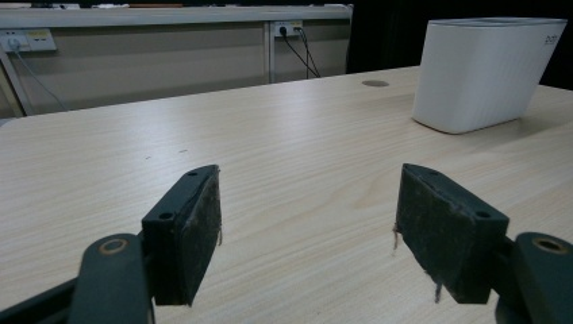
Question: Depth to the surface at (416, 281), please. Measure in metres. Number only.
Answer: 0.157

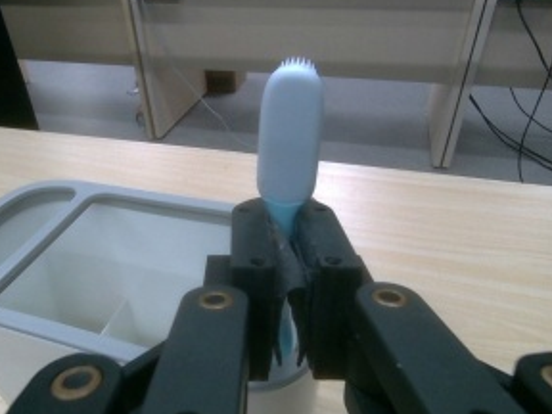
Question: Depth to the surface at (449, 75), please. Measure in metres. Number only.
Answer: 1.373

